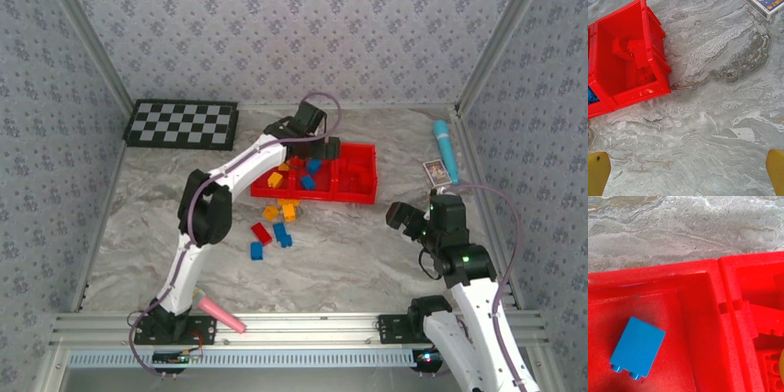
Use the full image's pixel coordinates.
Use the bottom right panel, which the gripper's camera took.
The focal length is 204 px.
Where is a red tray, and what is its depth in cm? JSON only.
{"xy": [723, 271], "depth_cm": 13.8}
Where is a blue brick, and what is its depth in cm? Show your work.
Position in the image: (637, 347)
Opposite edges: (627, 370), (649, 324)
Size in pixels = √((649 − 627)² + (370 − 324)²) = 51 px
Real size ≈ 3.8 cm
Distance from the camera = focal length × real size / size in pixels = 204 × 3.8 / 51 = 15.2 cm
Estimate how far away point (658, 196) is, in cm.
22.3
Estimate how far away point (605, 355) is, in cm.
18.0
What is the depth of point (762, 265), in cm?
15.0
